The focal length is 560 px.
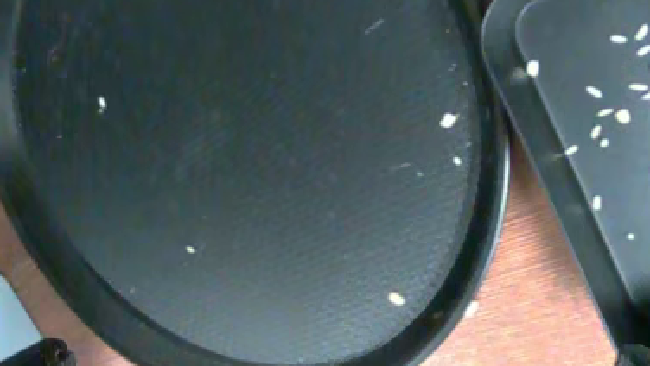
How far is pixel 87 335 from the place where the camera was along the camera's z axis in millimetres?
462

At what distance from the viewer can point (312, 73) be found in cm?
30.9

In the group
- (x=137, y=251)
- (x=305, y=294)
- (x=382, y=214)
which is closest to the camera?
(x=382, y=214)

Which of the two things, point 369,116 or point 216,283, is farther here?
point 216,283

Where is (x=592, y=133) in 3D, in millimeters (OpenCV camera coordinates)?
(127, -24, 262)

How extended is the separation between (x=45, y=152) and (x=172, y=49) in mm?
146

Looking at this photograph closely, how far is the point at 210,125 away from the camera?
34.8cm

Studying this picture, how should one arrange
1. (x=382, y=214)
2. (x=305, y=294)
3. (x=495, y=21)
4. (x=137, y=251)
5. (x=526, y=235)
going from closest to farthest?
(x=495, y=21), (x=526, y=235), (x=382, y=214), (x=305, y=294), (x=137, y=251)

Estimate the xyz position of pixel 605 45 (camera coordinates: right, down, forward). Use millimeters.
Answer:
(128, -62, 249)

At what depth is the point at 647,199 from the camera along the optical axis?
0.26 m

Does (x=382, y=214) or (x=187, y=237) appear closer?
(x=382, y=214)

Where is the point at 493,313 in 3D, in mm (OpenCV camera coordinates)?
(94, 72, 310)

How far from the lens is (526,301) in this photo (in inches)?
11.84

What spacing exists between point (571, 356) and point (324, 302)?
0.475 feet

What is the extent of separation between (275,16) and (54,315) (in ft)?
1.06

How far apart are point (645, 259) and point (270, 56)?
22.1 cm

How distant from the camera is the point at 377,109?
301 millimetres

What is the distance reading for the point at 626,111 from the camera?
9.97 inches

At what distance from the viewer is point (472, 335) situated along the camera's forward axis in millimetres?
321

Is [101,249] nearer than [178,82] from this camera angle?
No

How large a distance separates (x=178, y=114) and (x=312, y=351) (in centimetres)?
17.5

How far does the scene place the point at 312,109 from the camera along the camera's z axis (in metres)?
0.32

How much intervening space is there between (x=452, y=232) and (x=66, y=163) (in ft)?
0.92
